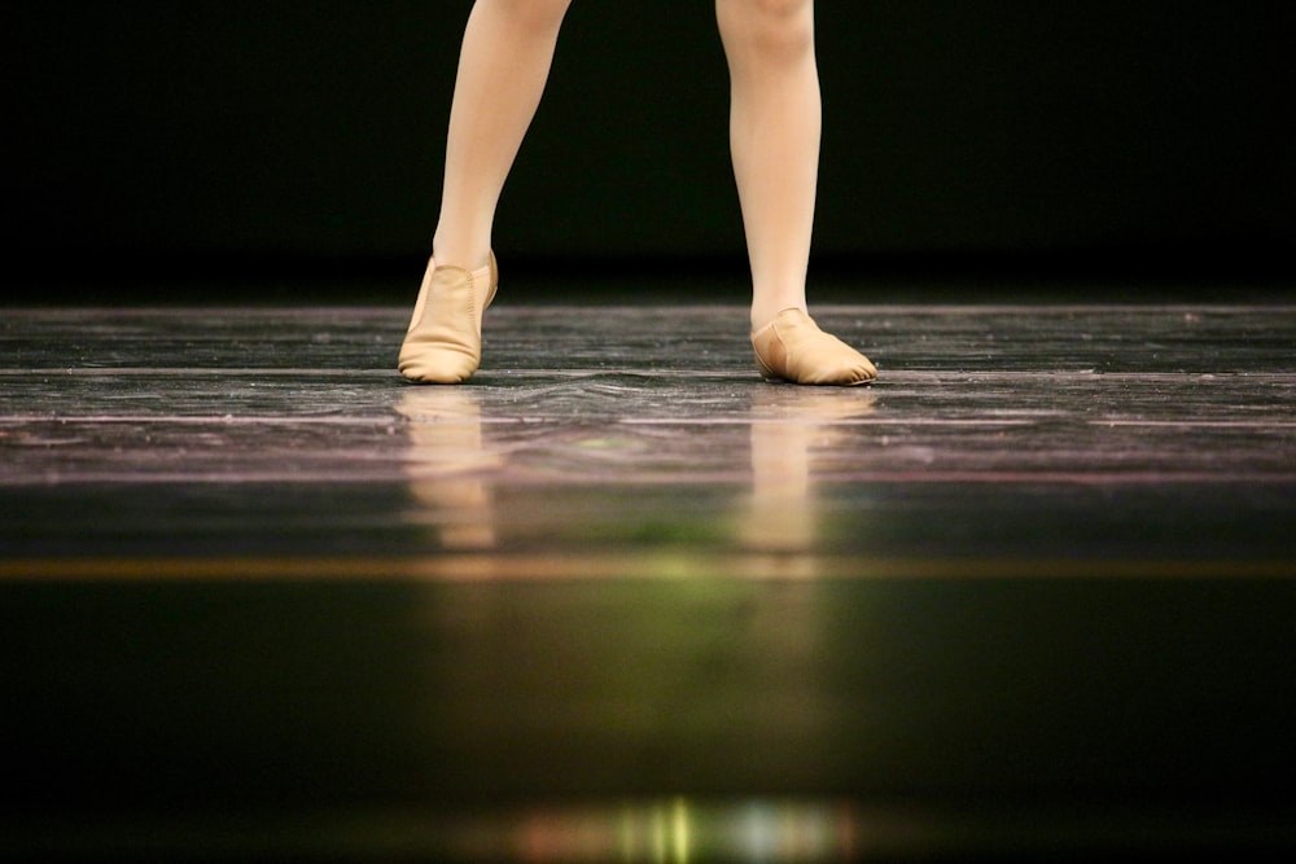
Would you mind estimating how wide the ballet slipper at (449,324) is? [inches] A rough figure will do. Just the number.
3
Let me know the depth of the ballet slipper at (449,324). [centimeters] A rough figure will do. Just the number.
296
